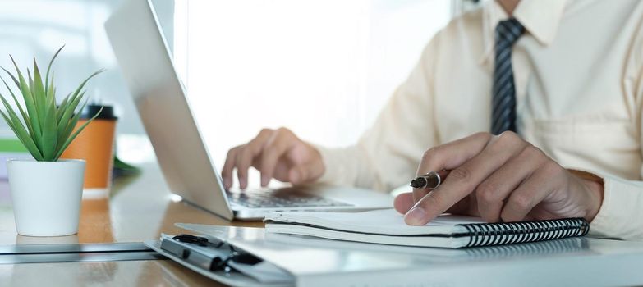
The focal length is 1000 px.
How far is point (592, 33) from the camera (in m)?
1.032
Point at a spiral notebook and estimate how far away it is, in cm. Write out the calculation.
Location: (424, 234)
Edges: (267, 224), (587, 231)
Size in the image = sqrt((587 - 267)**2 + (231 - 224)**2) = 320 px
Actual size ~ 19.9 cm
Distance from the camera = focal length * actual size / size in the image = 1000 * 19.9 / 320 = 62.2 cm
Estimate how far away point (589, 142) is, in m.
1.017
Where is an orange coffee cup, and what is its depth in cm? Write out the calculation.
Location: (95, 149)
Edges: (94, 197), (96, 105)
Size in the image = sqrt((96 - 94)**2 + (197 - 105)**2) = 92 px
Actual size ~ 9.6 cm
Distance from the camera = focal length * actual size / size in the image = 1000 * 9.6 / 92 = 104.3 cm
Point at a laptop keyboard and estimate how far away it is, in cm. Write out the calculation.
Location: (280, 199)
Edges: (227, 196), (351, 204)
Size in the image = sqrt((351 - 227)**2 + (204 - 196)**2) = 124 px
Actual size ~ 11.3 cm
Distance from the camera = focal length * actual size / size in the image = 1000 * 11.3 / 124 = 91.1 cm
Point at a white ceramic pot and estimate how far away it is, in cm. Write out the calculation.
Location: (46, 196)
Edges: (39, 161), (53, 235)
Size in the image = sqrt((53 - 39)**2 + (235 - 161)**2) = 75 px
Actual size ~ 5.4 cm
Distance from the camera = focal length * actual size / size in the image = 1000 * 5.4 / 75 = 72.0 cm
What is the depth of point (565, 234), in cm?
65.6
